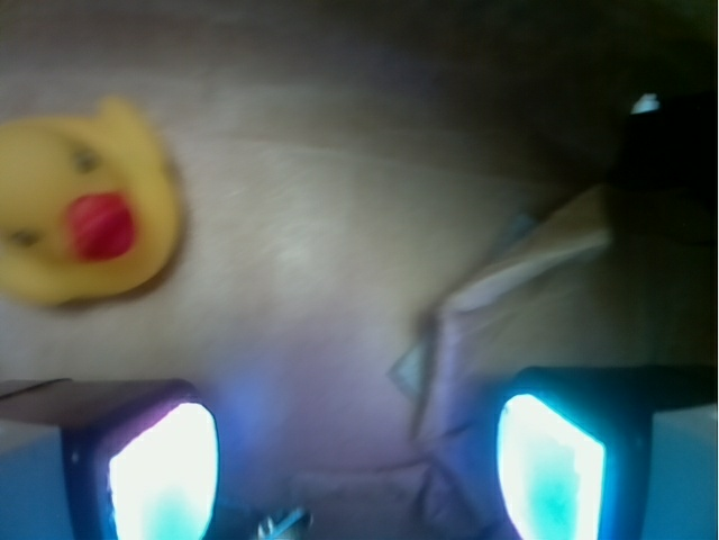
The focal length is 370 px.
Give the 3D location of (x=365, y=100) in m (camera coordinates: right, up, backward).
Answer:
(0.006, 0.041, -0.085)

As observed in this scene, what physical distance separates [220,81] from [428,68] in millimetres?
48

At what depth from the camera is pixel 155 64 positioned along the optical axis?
76mm

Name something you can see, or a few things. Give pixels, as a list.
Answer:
- yellow duck [83, 213]

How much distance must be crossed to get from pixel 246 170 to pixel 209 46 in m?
0.03

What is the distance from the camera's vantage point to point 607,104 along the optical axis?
9.1 cm

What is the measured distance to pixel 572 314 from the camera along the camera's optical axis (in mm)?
85

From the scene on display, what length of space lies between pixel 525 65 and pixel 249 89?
6.8cm

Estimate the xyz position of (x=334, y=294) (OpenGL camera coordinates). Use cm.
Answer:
(-0.2, -0.4, -8.0)

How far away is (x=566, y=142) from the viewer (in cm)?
9.3

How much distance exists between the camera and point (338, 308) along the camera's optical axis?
8.0 centimetres

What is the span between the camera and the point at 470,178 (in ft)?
0.29

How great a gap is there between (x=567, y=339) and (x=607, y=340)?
0.01m

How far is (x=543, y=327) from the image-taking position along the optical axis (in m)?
0.08

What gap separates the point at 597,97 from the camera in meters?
0.09
